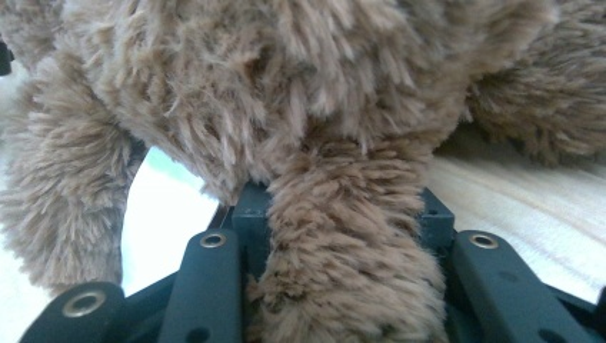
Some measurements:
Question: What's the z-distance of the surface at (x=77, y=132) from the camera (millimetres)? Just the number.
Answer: 108

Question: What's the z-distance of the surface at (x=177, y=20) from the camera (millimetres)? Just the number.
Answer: 75

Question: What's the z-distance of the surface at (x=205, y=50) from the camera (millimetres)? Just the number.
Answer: 76

